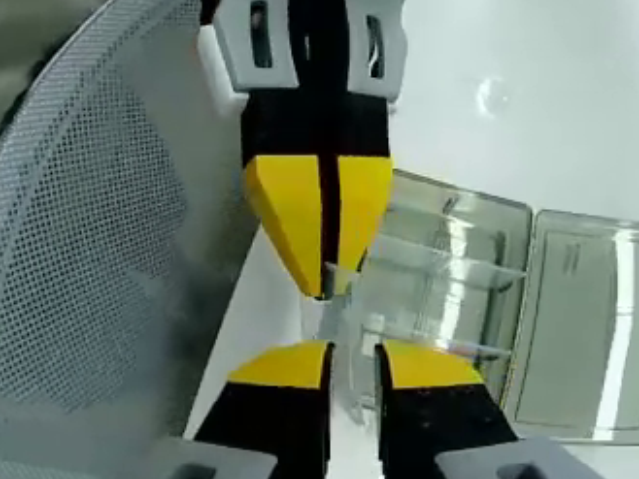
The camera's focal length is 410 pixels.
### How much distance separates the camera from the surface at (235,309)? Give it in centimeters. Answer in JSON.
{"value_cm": 30.5}

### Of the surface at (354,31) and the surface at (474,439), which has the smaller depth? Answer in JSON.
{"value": "surface at (474,439)"}

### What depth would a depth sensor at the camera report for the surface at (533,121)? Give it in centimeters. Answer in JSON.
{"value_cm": 34.5}

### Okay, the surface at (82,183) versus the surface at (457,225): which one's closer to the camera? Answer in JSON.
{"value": "surface at (82,183)"}

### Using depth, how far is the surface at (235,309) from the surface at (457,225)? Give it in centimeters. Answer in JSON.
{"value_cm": 18.4}

